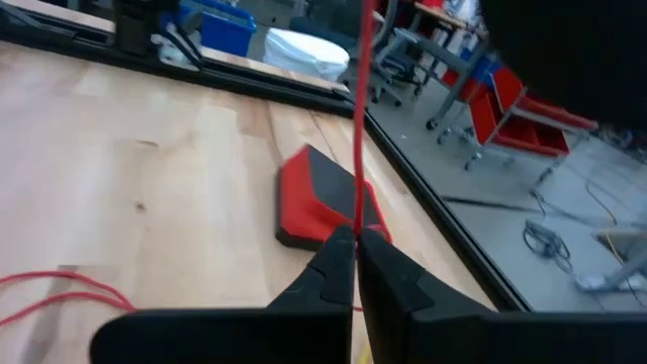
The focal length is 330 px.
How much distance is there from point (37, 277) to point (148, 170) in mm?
126

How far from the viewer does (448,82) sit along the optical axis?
10.816 ft

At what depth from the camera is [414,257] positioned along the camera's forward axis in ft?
1.12

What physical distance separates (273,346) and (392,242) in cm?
32.4

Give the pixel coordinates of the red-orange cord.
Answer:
[359, 192]

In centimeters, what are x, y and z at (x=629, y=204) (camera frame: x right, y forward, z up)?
(322.2, 343.5, -22.1)

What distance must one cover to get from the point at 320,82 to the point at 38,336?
595mm

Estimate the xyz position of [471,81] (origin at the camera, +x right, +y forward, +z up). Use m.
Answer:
(1.354, 3.009, 0.946)

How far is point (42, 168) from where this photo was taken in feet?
0.84

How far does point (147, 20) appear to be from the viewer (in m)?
0.42

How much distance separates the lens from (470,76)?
3027mm

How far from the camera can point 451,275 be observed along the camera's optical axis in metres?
0.34

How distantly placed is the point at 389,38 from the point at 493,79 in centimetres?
107.8

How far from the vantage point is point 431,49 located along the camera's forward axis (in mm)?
3296

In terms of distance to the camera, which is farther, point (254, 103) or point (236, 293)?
point (254, 103)

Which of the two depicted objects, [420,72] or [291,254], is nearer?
[291,254]

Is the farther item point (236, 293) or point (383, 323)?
point (236, 293)

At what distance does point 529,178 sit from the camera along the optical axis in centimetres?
321.1
